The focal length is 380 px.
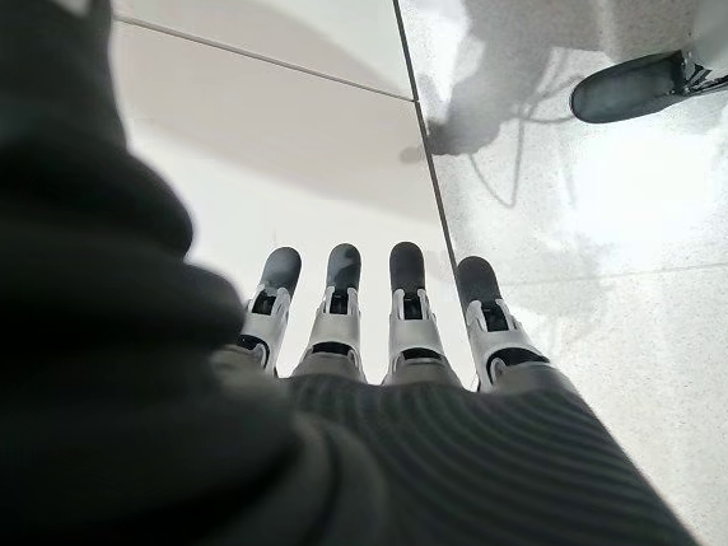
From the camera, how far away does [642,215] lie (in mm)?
481

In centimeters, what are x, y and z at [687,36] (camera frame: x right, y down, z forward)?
(35.1, -25.7, 40.8)

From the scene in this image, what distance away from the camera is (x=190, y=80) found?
0.676 ft

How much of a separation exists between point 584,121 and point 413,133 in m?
0.220

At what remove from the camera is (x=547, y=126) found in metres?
0.502

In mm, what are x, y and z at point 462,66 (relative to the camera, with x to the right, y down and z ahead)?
(137, -288, 526)

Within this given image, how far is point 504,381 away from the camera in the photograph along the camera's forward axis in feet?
0.269

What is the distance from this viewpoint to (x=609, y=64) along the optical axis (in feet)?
1.491

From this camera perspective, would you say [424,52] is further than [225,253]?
Yes

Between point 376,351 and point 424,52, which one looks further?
point 424,52

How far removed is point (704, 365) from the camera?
48.9 cm

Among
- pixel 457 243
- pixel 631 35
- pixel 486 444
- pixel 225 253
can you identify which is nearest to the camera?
pixel 486 444

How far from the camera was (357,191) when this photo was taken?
0.339 metres

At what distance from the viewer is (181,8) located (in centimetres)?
20.6

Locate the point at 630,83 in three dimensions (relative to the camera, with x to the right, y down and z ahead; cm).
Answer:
(28.9, -20.6, 41.5)

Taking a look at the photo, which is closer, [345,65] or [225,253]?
[225,253]

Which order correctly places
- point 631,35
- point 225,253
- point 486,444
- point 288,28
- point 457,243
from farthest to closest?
point 457,243
point 631,35
point 288,28
point 225,253
point 486,444

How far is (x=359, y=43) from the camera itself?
0.373m

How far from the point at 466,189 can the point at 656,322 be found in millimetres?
299

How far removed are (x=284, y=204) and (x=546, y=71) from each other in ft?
1.392

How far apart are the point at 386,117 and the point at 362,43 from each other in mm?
75

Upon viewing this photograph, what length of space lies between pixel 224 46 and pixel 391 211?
0.693ft

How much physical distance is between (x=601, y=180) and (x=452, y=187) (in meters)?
0.188
